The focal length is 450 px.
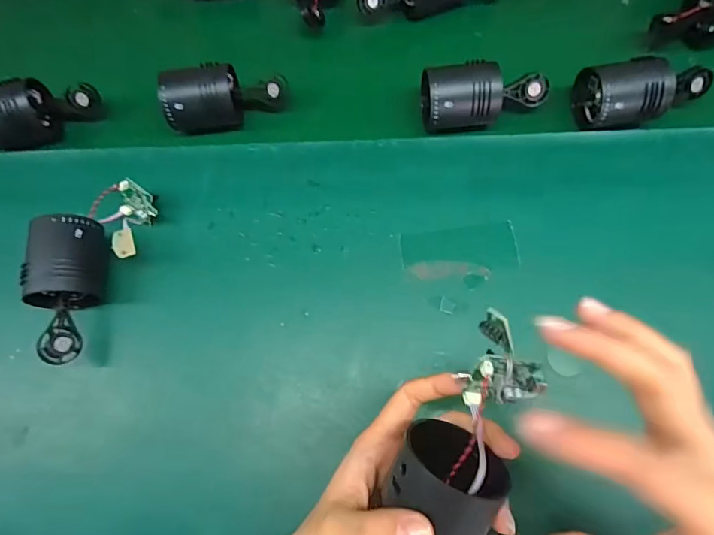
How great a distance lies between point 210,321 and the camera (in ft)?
1.27

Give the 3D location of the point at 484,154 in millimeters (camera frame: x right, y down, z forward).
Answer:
(123, -109, 430)

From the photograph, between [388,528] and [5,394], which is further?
[5,394]

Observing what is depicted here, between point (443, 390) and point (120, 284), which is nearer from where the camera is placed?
point (443, 390)

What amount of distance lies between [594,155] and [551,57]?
2.424 feet

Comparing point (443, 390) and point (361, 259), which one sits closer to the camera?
point (443, 390)

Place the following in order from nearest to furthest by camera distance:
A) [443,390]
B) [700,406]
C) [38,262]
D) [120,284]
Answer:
[700,406]
[443,390]
[38,262]
[120,284]

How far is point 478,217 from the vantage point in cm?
41.0

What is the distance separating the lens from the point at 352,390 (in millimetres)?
358

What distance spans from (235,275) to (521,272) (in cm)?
24.9

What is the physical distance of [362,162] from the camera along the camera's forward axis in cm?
42.7

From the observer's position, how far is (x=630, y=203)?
404 mm

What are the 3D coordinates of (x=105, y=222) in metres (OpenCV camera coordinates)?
(-0.223, -0.040, 0.395)

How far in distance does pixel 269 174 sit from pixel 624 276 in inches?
13.08

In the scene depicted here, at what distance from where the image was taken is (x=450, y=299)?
376 mm

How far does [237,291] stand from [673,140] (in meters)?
0.42

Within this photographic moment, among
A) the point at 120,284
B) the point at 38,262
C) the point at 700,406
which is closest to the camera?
the point at 700,406

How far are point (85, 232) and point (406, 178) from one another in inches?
11.15

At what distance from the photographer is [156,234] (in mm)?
404

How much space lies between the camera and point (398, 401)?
0.849 ft

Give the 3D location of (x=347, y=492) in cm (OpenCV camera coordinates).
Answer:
(-0.5, 11.9, 23.5)

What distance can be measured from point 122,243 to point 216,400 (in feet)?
0.49

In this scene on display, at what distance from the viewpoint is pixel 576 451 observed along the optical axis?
15.9cm
